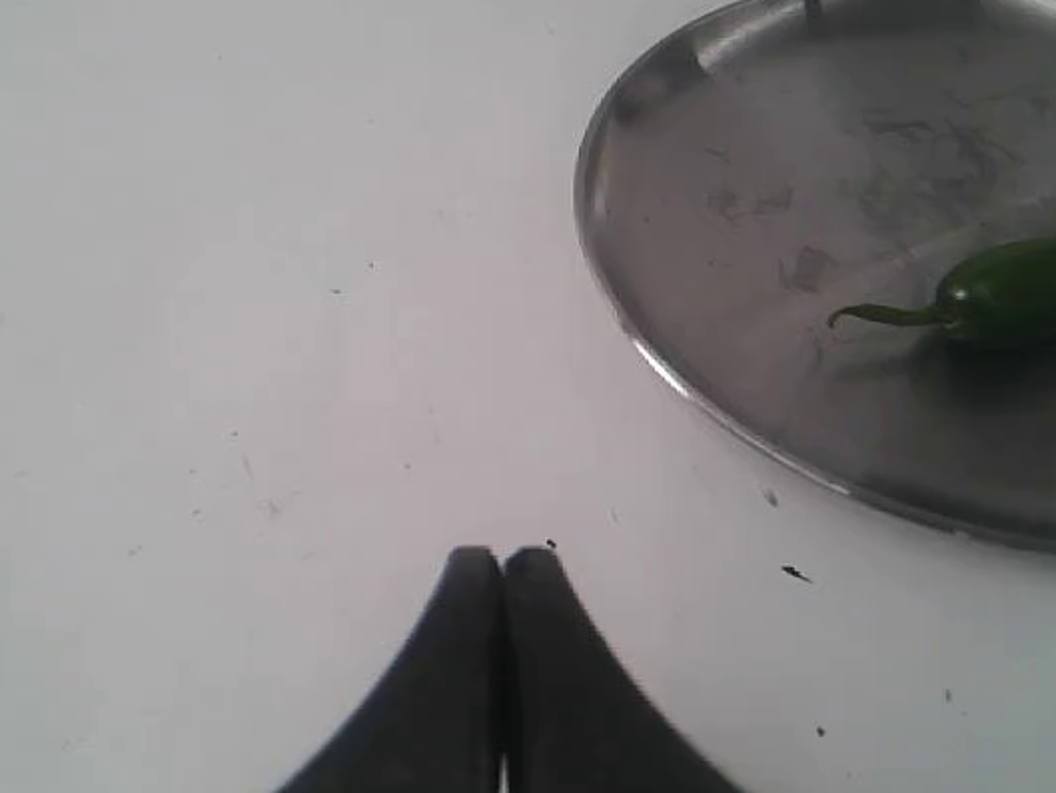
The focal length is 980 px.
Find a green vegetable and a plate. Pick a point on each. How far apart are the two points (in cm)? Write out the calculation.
Green vegetable: at (1033, 290), depth ≈ 26.3 cm
Plate: at (827, 140), depth ≈ 34.5 cm
Difference across the image ≈ 6.3 cm
Depth difference = 34.5 − 26.3 = 8.2 cm
Total distance = √(difference across the image² + depth difference²) = √(6.3² + 8.2²) = 10.3 cm
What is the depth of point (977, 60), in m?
0.369
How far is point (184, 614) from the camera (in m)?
0.235
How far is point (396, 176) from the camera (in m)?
0.353
